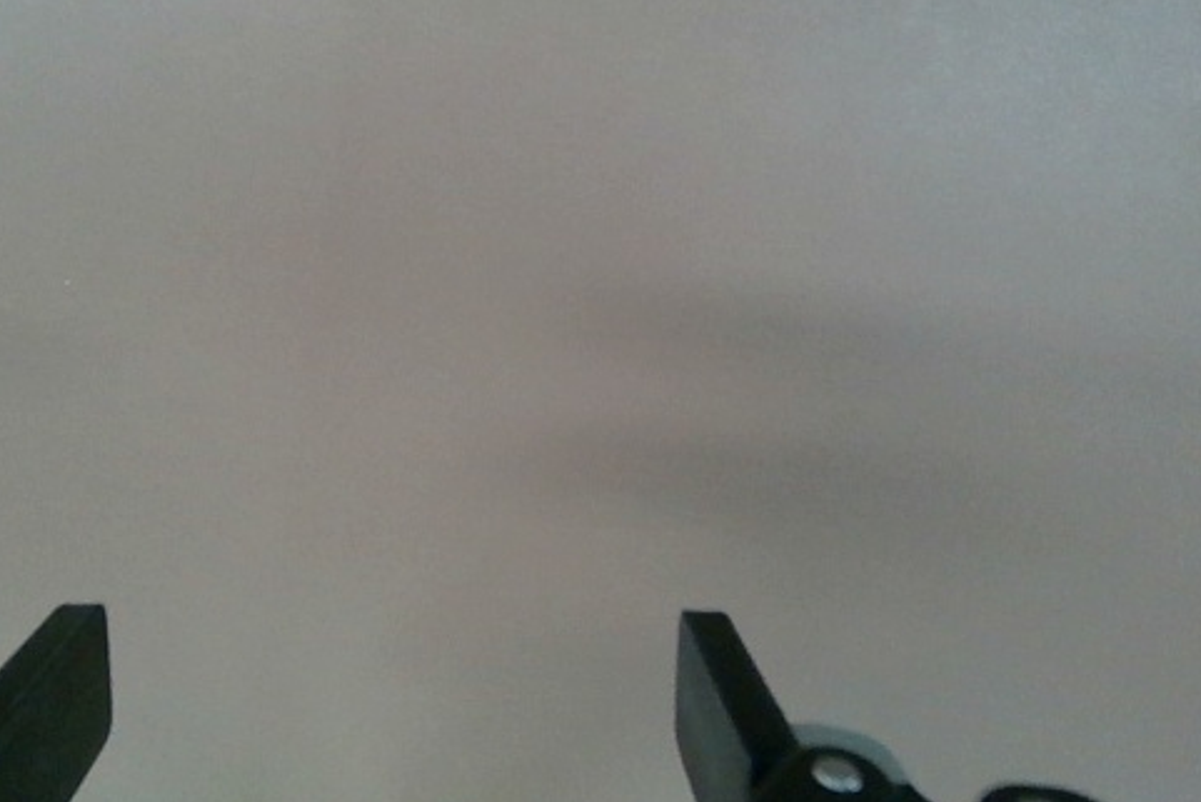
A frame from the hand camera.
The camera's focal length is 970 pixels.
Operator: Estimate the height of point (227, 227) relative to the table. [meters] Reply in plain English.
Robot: Its height is 0.000 metres.
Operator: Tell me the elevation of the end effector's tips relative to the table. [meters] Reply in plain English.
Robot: The drop is 0.389 metres.
